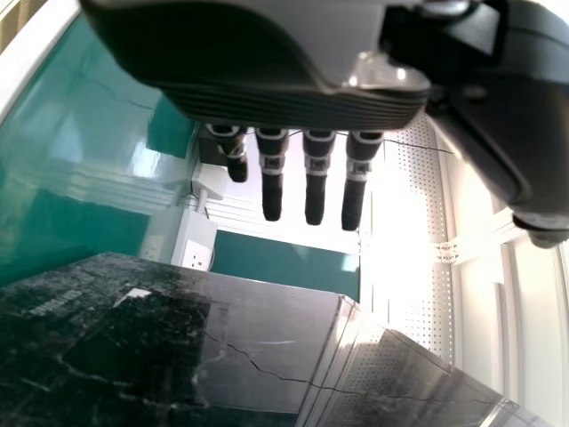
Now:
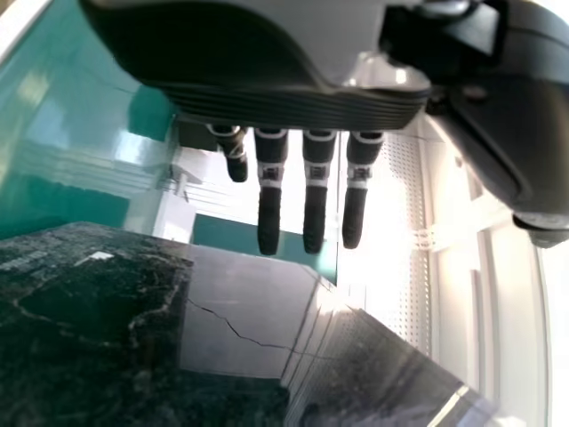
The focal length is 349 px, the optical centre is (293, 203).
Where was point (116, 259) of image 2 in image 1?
[154, 296]
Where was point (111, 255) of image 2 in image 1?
[149, 292]
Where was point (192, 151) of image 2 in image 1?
[212, 168]
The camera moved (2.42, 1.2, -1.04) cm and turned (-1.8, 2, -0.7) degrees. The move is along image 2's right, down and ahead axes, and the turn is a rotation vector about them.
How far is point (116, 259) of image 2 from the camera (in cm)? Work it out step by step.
In image 1: (154, 296)
Lens distortion: too large to triangulate
Depth by eye ≈ 21.5 cm
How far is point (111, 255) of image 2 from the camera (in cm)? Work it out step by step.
In image 1: (149, 292)
Lens distortion: too large to triangulate
Depth by eye ≈ 21.8 cm
